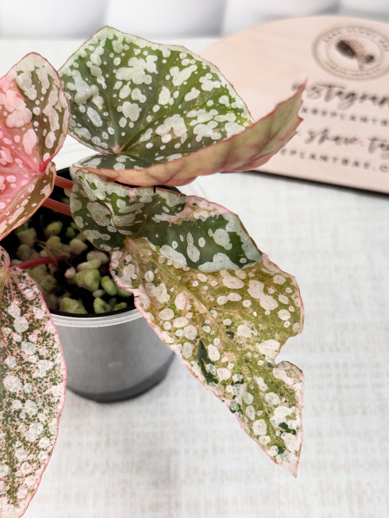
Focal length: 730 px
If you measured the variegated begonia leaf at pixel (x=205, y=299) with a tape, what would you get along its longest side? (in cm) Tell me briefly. close to 13.0 centimetres
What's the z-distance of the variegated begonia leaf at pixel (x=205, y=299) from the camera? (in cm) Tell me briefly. About 27.6 centimetres.
